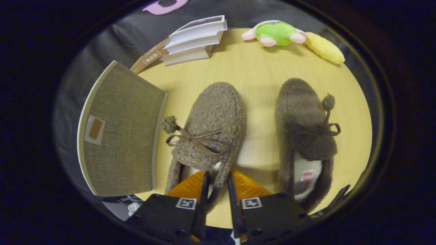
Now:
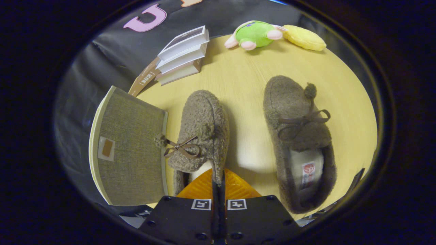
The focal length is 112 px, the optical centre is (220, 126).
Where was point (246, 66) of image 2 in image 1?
[261, 61]
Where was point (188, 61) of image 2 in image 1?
[201, 45]
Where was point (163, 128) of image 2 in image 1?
[160, 110]
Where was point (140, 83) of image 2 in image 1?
[143, 62]
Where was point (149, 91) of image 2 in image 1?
[151, 70]
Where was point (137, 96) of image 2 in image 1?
[139, 74]
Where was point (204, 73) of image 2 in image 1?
[215, 60]
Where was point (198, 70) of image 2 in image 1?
[208, 56]
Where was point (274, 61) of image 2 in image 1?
[290, 62]
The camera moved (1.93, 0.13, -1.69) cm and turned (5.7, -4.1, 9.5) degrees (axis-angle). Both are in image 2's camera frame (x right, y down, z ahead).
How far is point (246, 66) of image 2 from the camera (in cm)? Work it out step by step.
Match in image 1: (261, 61)
Lens distortion: too large to triangulate
Depth by eye ≈ 24.2 cm
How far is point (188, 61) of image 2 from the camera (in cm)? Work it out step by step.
Match in image 1: (201, 45)
Lens distortion: too large to triangulate
Depth by eye ≈ 26.5 cm
